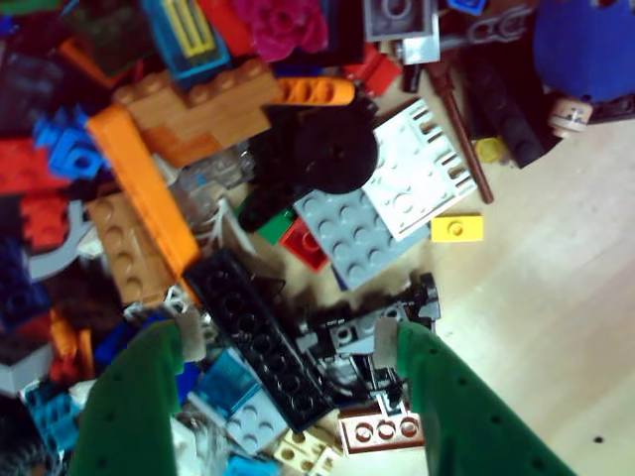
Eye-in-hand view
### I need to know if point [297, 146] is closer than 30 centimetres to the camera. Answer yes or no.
Yes

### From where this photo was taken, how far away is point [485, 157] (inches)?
5.3 inches

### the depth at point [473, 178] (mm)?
137 millimetres

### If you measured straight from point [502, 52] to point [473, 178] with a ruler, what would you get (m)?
0.044 metres

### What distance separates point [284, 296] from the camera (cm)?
15.9 centimetres

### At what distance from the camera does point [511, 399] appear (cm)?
16.5 centimetres

